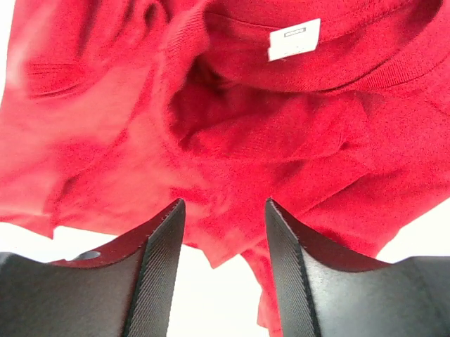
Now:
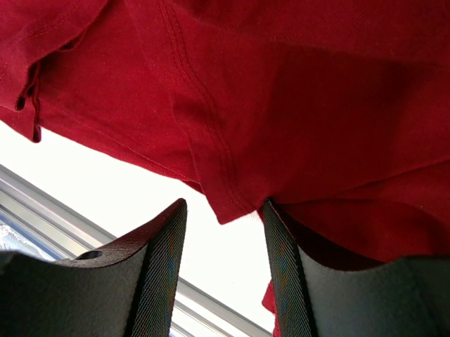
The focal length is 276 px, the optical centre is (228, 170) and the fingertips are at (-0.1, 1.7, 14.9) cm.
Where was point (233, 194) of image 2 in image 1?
[222, 240]
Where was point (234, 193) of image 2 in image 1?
[223, 239]
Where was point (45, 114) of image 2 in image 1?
[63, 216]
